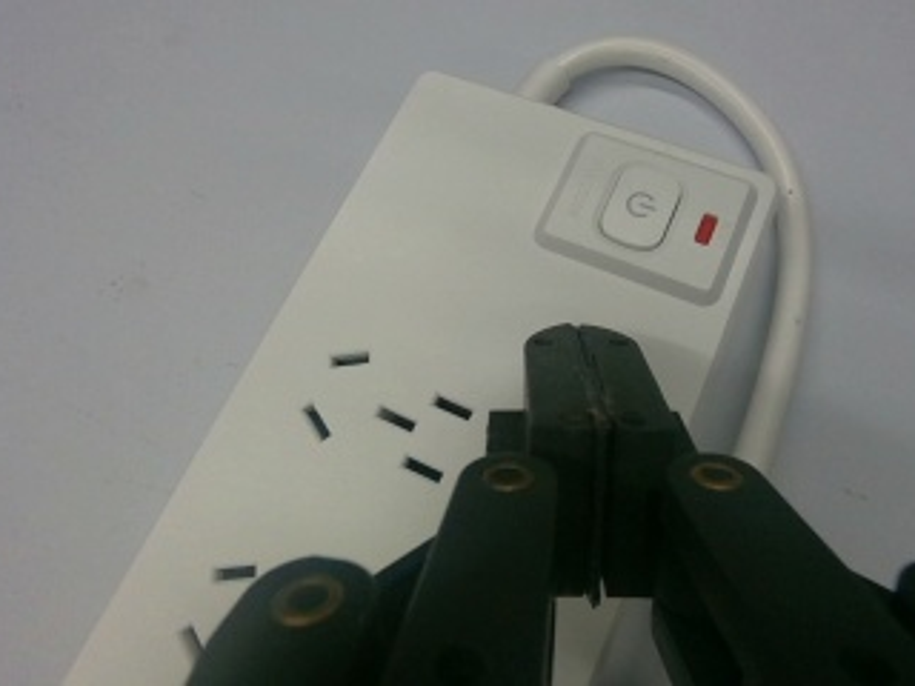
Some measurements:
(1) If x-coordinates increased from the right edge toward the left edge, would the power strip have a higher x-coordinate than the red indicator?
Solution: yes
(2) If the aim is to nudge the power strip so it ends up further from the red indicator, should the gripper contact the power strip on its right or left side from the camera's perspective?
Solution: right
